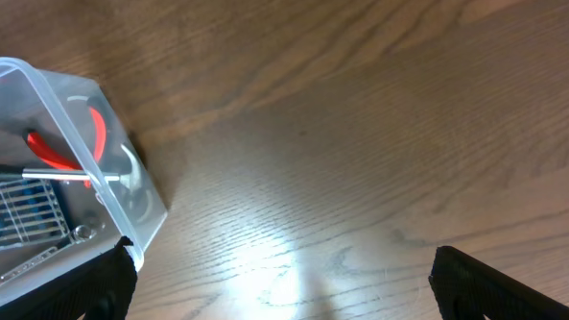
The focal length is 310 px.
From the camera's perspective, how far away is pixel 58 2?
29.2 centimetres

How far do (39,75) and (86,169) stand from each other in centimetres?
7.6

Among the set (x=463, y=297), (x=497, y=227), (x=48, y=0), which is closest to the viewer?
(x=463, y=297)

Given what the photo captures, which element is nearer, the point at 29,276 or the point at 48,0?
the point at 48,0

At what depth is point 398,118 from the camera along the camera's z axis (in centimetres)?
32.0

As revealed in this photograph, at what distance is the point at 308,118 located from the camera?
1.048 ft

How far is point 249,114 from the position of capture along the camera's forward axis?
0.318 m

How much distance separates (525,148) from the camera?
1.078ft

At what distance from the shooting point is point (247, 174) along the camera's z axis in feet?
1.086

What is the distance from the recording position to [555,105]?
12.56 inches

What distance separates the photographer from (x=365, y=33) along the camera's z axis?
302 mm

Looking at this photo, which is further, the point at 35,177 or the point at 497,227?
the point at 497,227

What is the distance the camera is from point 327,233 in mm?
347

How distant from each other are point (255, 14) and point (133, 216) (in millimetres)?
219

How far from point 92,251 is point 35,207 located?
2.94 inches

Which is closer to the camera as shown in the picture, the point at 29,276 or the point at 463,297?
the point at 463,297

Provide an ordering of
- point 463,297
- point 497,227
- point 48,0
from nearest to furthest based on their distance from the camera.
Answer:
point 463,297 → point 48,0 → point 497,227

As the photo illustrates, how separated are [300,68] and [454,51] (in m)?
0.152

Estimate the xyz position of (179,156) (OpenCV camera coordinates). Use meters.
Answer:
(-0.110, -0.004, 0.326)

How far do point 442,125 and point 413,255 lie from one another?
14.8 cm

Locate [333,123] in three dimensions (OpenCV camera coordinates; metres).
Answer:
(0.050, -0.038, 0.321)

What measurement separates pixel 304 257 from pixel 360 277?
0.070m

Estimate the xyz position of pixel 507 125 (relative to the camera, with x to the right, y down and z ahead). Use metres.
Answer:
(0.231, -0.036, 0.323)
